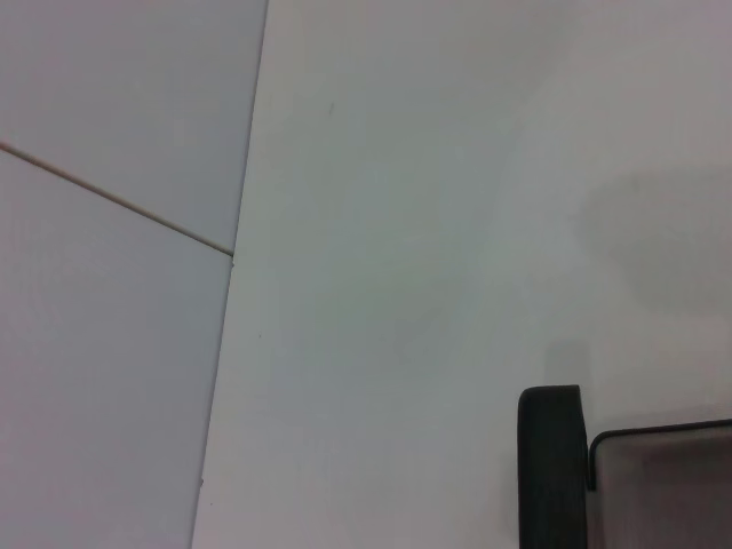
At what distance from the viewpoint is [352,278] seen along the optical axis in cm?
33.1

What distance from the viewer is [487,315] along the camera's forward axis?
271 millimetres

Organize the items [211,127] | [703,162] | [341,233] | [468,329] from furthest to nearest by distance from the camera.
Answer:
[211,127] > [341,233] > [468,329] > [703,162]

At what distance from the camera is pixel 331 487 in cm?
29.5

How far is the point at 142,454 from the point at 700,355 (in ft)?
0.817

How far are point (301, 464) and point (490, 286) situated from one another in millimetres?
117

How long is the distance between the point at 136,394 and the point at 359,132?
0.174 meters

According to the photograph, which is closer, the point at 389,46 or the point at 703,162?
the point at 703,162

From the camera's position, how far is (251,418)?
0.346 metres

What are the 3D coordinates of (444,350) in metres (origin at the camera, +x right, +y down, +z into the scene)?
(0.034, 0.029, 0.279)

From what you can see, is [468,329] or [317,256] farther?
[317,256]

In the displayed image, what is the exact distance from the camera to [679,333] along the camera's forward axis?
0.220 metres

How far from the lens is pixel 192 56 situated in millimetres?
422

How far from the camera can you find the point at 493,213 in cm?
28.7

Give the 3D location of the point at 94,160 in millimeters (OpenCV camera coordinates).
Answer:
(-133, -59, 354)

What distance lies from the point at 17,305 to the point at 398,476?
0.181 meters

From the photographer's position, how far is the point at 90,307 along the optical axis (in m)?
0.335

